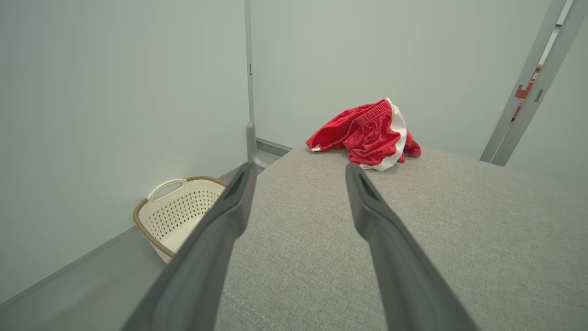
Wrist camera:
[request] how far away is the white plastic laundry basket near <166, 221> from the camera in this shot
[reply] Approximately 68.0 cm.
